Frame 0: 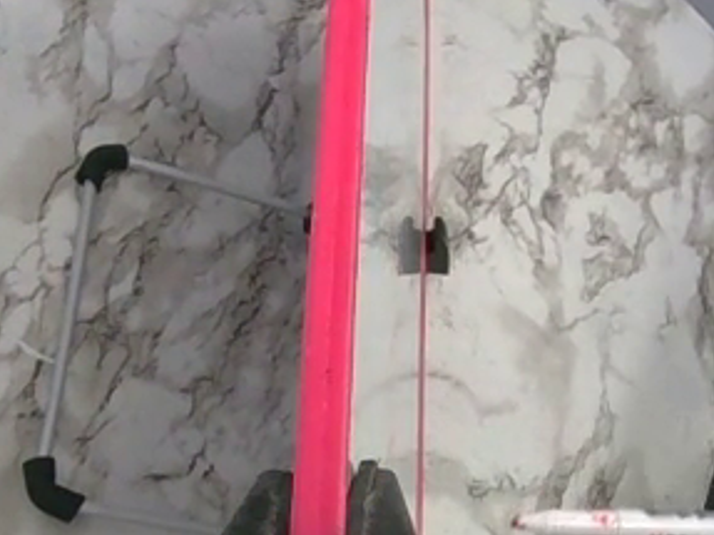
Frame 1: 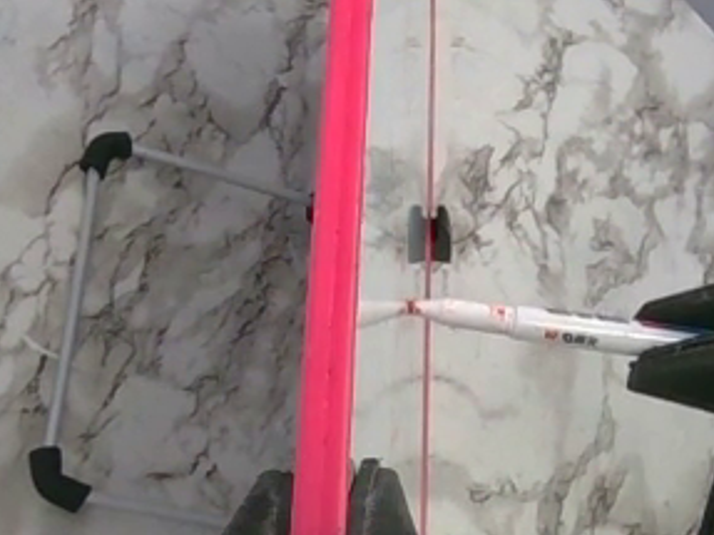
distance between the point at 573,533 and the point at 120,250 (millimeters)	245
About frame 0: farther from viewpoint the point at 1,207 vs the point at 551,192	point at 551,192
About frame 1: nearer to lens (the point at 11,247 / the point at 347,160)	point at 347,160
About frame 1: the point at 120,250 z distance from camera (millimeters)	423
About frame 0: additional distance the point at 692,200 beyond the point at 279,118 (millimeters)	171
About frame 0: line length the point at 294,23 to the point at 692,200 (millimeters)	290
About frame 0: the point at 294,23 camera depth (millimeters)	550
